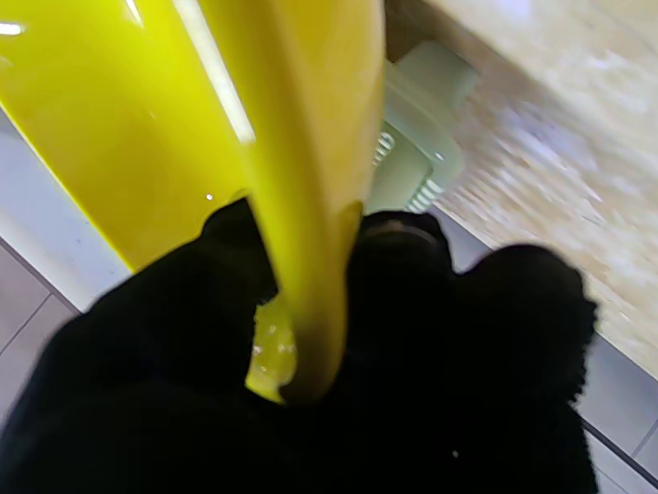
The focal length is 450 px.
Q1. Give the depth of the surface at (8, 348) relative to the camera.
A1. 24.9 in

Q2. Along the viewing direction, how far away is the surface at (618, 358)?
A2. 20.6 in

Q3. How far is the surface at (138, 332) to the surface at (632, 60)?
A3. 8.7 in

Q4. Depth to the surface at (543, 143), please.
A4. 11.3 in

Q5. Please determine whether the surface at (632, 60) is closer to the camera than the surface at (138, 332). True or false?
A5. False

